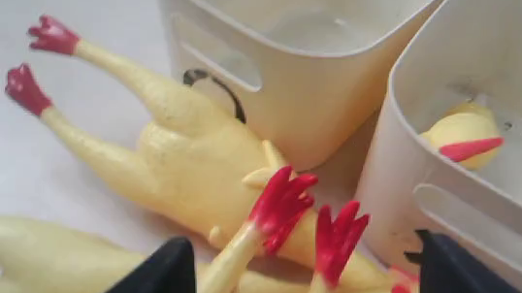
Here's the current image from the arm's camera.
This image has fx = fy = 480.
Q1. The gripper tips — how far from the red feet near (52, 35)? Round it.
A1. Approximately 28 cm

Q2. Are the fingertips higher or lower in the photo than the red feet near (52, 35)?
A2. Lower

